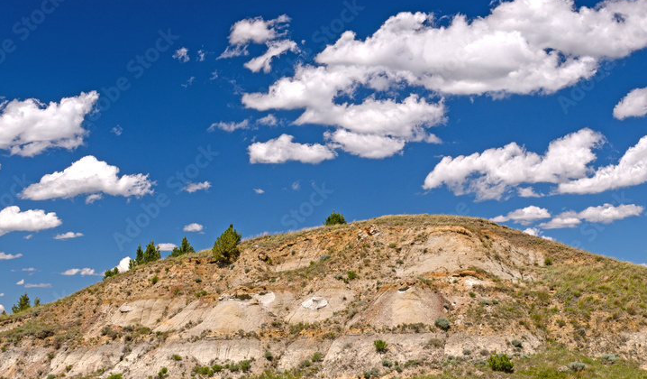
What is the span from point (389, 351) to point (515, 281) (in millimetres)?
16176

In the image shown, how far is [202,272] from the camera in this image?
5148 centimetres

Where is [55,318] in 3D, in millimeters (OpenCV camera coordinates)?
(-25927, 12691, 50309)

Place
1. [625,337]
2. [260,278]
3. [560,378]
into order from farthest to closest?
[260,278] > [625,337] > [560,378]

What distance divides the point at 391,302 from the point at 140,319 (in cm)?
2352

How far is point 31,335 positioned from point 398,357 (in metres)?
34.0

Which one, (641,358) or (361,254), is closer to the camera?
(641,358)

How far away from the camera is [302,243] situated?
52.3 m

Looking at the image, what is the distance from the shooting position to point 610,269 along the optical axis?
143 feet

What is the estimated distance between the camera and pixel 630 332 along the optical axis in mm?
33963

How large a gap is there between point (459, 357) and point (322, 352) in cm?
1040

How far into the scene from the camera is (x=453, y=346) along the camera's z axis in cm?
3444

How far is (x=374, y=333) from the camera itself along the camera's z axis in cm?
3677

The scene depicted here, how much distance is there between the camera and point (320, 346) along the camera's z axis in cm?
3827

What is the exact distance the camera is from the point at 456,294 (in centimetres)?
3977

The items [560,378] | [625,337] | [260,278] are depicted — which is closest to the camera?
[560,378]

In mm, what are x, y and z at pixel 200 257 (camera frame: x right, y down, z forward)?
(-12872, 7299, 53495)

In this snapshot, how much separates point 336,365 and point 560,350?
16053 millimetres

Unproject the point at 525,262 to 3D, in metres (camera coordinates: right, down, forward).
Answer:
(20.53, 7.44, 48.63)

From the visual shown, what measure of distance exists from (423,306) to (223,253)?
23336 millimetres

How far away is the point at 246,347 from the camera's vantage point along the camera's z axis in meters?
39.1

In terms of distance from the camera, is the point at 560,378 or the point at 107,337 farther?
the point at 107,337

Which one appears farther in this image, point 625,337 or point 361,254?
point 361,254
